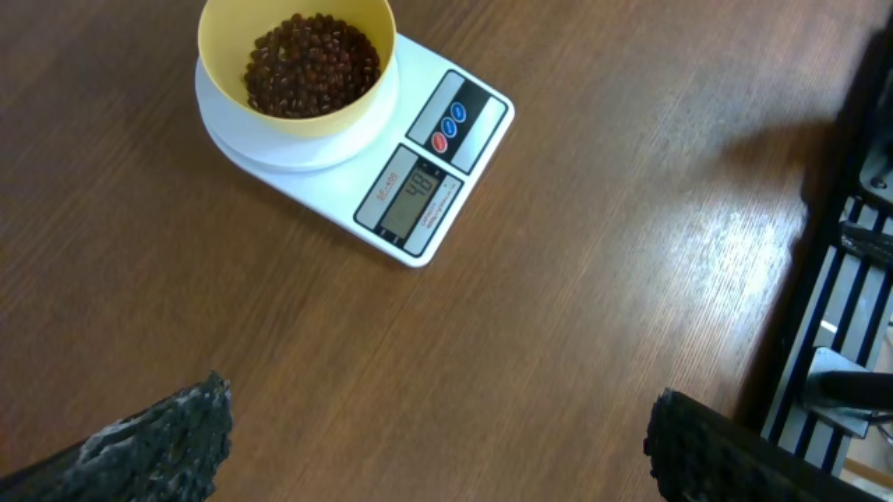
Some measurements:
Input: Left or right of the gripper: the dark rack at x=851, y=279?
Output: right
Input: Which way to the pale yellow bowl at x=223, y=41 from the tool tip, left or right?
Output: left
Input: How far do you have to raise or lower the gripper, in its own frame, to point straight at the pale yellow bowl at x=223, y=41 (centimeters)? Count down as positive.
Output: -6.7
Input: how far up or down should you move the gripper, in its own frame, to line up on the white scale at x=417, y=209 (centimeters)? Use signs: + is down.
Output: 4.5
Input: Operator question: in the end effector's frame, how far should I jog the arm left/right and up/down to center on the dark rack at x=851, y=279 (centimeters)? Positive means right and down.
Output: (30.8, 9.7)
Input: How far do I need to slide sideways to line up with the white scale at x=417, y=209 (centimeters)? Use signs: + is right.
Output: -2.1
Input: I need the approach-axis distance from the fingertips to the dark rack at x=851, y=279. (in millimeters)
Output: 227
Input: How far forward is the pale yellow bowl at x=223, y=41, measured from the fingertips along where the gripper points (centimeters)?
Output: 24.8
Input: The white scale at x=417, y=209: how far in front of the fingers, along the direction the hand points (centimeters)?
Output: 23.7
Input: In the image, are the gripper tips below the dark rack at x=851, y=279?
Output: yes
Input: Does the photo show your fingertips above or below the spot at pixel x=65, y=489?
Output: above
